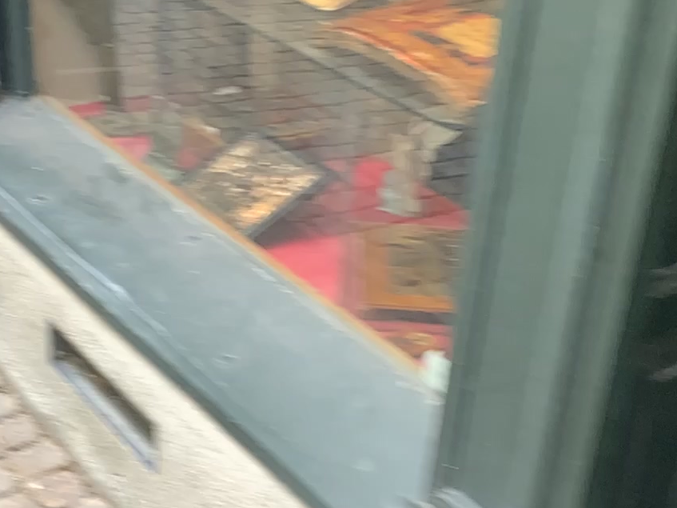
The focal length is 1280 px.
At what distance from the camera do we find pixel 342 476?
1622 mm

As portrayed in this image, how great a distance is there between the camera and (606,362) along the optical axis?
128 cm

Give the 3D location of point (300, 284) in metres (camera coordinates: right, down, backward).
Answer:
(-0.06, 0.05, -2.08)

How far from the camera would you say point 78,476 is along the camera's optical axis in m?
2.24

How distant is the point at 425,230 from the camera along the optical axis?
2215 mm

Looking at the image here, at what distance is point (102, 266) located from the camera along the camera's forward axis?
2.09 meters

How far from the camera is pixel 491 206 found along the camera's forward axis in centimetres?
130

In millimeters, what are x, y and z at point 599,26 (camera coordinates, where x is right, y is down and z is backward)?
(228, -198, -1139)

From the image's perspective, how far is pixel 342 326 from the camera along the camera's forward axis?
1962 millimetres

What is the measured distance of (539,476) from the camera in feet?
4.42

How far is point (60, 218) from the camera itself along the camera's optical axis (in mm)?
2232
